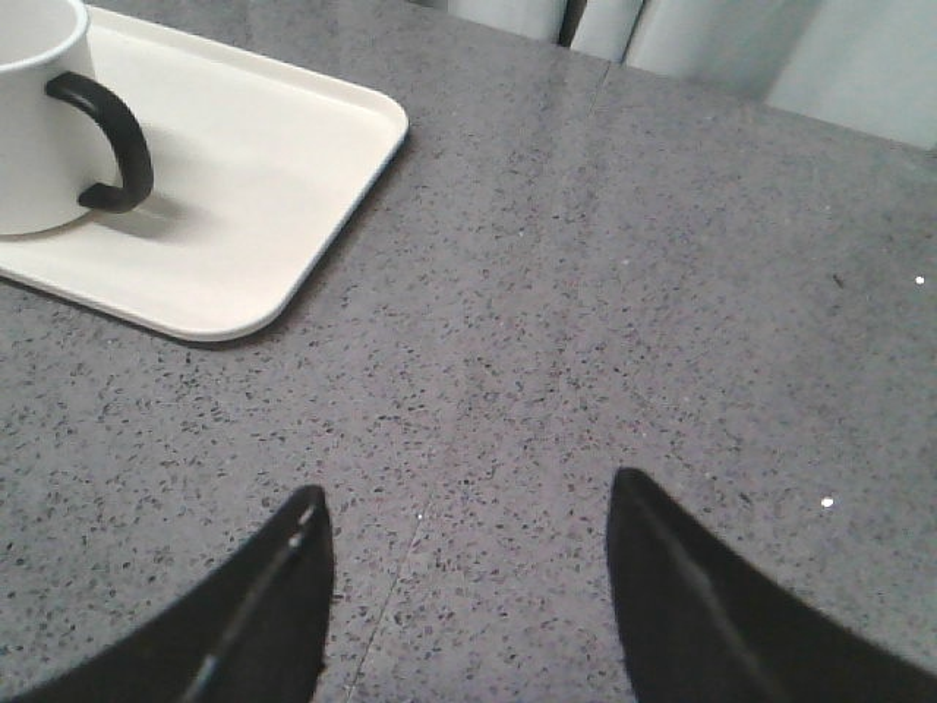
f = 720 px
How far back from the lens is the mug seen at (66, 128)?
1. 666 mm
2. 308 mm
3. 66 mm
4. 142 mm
2

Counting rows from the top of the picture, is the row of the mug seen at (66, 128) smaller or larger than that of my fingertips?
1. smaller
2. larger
1

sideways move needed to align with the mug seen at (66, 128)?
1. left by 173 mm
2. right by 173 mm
1

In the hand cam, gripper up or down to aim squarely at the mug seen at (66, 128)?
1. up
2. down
1

